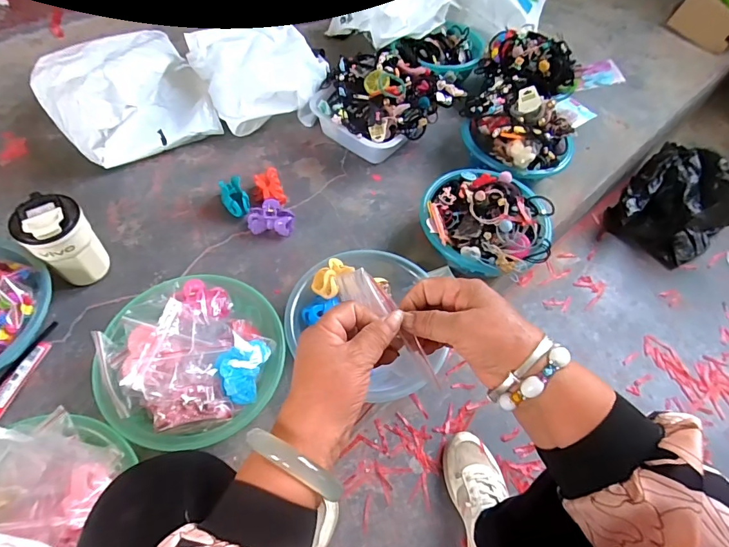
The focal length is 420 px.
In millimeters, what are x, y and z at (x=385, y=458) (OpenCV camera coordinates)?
(38, 332, 761)

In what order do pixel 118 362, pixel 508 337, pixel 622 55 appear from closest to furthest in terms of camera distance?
pixel 508 337, pixel 118 362, pixel 622 55

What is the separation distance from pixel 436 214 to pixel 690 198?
744 millimetres

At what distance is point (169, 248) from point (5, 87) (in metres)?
0.592

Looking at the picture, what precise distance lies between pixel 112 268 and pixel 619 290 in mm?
1091

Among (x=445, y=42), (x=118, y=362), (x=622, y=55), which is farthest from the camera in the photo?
(x=622, y=55)

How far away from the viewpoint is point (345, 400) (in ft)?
0.935

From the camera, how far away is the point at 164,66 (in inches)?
34.28

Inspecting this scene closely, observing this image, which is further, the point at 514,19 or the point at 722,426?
the point at 514,19

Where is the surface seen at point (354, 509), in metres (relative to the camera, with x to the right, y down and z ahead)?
(-0.016, 0.397, 0.714)

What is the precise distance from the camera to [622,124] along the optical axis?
3.613ft

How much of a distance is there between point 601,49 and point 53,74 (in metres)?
1.431

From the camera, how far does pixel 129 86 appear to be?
769 millimetres

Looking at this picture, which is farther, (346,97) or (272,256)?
(346,97)

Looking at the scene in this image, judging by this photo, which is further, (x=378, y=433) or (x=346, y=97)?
(x=346, y=97)

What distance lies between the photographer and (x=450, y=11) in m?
1.082

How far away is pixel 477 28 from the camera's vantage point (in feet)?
3.647

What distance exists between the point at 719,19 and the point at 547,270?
41.50 inches

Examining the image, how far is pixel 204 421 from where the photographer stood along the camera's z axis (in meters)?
0.529

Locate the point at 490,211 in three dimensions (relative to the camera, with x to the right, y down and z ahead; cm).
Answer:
(20.8, -10.3, 70.1)

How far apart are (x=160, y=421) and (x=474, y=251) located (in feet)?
1.677

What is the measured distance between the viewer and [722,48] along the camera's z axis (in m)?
1.334

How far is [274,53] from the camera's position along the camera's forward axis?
90.4cm
